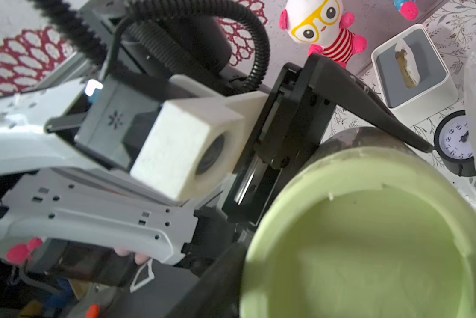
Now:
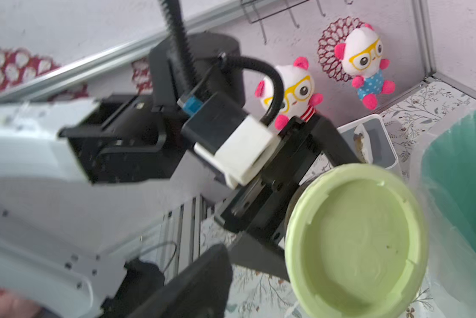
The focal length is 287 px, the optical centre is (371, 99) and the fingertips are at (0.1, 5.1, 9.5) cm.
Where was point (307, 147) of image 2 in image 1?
[310, 102]
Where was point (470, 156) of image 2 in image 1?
out of view
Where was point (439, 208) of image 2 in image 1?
out of view
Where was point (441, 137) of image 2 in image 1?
out of view
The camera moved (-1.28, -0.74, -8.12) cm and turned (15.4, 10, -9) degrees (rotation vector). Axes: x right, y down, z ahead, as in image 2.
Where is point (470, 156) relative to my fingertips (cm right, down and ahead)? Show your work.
Match in image 1: out of view, so can't triangulate
Depth by eye ≈ 31.7 cm
Right of the camera ≈ 11.0 cm
Down from the camera ≈ 5.9 cm
From the fingertips = (right, down, depth) − fingertips = (11.0, 5.9, 31.7) − (0.1, 5.1, 9.5) = (10.9, 0.8, 22.2) cm
Between the fingers? no
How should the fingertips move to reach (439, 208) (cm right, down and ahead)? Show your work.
Match in image 1: out of view, so can't triangulate
Depth by eye ≈ 22.9 cm
Right of the camera ≈ 5.4 cm
Down from the camera ≈ 8.1 cm
From the fingertips = (right, down, depth) − fingertips = (5.4, 8.1, 22.9) − (0.1, 5.1, 9.5) = (5.3, 3.0, 13.4) cm
Between the fingers? no
